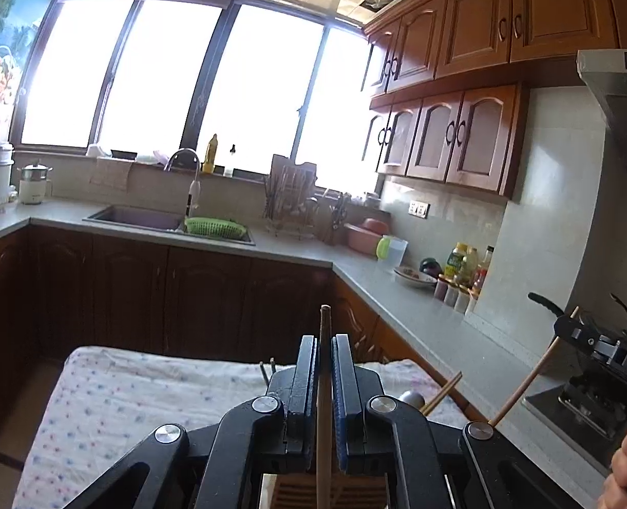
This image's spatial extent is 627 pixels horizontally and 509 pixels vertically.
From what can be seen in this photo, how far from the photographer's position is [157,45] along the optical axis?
1.518 meters

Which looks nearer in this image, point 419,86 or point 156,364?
point 156,364

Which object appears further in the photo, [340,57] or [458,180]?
[340,57]

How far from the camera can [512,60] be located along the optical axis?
71.1 cm

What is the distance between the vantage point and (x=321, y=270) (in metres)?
1.408

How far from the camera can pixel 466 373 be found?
2.142 ft

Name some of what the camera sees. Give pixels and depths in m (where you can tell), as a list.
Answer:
- slatted wooden utensil holder (296, 496): 0.269 m
- floral-clothed table (131, 399): 0.414 m
- brown wooden chopstick (322, 491)
- sink (141, 219)
- wok (545, 304): 0.677 m

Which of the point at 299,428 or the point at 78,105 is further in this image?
the point at 78,105

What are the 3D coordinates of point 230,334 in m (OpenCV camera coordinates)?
(-0.379, 0.360, 1.376)

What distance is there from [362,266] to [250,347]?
2.136ft

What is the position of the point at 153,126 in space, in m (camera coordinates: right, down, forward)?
(-0.989, -0.793, 1.673)

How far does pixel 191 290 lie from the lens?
1271 millimetres

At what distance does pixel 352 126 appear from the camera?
202.9 cm

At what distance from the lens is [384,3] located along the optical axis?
1386 mm

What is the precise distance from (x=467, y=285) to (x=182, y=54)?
6.743 feet

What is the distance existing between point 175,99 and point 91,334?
1.421 meters

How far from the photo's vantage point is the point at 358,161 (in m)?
1.957

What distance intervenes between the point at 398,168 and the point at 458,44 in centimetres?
69.4
